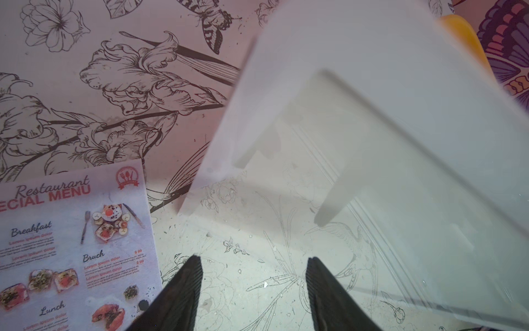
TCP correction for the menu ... left by 6.5 inches; down by 3.1 inches
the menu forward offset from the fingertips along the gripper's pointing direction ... 1.9 inches
